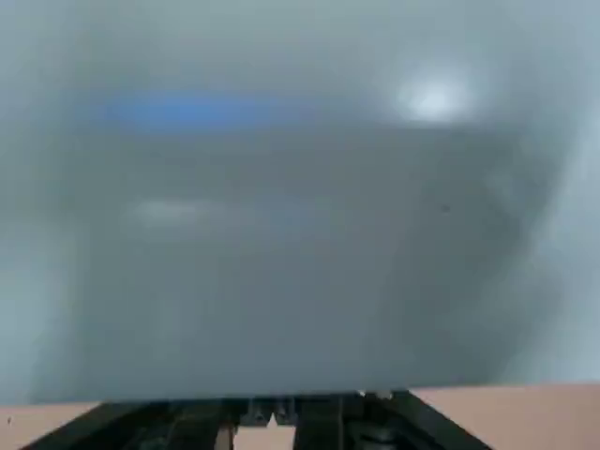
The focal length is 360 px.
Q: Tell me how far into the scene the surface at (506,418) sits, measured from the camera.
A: About 41.3 cm.
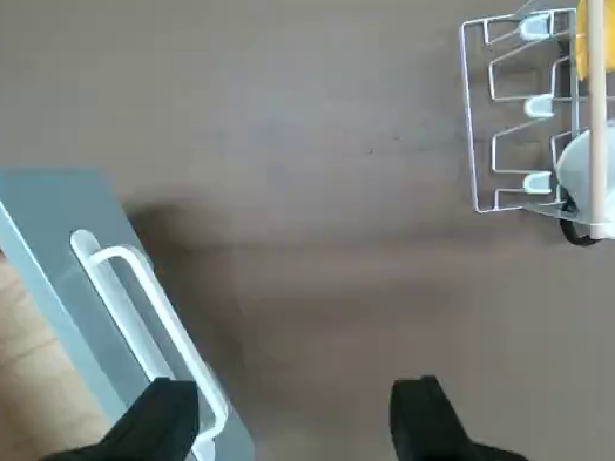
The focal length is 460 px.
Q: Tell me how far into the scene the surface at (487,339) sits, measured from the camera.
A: About 59.4 cm.
